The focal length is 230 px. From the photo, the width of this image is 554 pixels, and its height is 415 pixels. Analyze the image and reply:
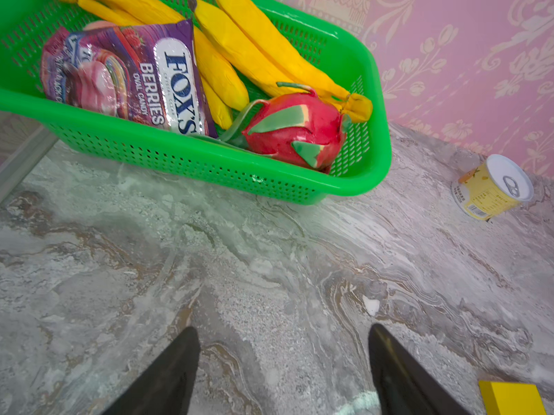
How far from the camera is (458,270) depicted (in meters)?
0.306

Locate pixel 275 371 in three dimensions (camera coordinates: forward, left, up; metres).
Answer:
(0.211, 0.002, -0.137)

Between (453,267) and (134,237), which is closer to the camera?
(134,237)

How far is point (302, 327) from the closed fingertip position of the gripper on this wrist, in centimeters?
15.1

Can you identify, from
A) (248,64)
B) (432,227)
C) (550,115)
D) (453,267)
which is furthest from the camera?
(550,115)

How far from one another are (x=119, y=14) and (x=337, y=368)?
0.427m

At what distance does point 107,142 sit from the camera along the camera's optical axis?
0.214m

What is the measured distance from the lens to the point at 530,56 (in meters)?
0.306

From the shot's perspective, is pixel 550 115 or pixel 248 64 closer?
pixel 248 64

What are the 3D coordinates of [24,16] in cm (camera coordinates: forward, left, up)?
(21.5, 22.8, 16.2)

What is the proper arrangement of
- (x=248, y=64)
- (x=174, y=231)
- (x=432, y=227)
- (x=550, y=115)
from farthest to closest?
(x=550, y=115), (x=432, y=227), (x=248, y=64), (x=174, y=231)

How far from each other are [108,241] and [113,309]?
60 mm

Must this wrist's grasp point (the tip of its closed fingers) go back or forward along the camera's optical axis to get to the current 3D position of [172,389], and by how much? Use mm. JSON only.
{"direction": "back", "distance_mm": 20}

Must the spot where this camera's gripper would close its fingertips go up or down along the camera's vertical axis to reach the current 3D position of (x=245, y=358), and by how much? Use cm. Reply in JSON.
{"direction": "down", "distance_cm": 7.6}

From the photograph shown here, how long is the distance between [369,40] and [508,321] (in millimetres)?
399

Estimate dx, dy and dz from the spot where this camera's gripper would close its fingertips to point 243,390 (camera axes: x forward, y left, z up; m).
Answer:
(0.104, 0.031, -0.096)

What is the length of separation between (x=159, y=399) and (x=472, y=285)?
1.230 ft

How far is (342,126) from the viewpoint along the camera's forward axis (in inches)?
9.05

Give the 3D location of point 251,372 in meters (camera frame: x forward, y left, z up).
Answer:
(0.207, 0.022, -0.135)

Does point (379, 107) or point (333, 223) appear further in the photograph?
point (333, 223)

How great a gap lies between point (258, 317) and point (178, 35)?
11.04 inches

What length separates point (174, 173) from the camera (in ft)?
0.847

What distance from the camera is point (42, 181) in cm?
23.8

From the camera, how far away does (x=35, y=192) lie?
0.233 m

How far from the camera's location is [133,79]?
22.6 cm

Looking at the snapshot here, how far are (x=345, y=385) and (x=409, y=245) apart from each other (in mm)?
180

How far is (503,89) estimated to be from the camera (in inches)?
13.63
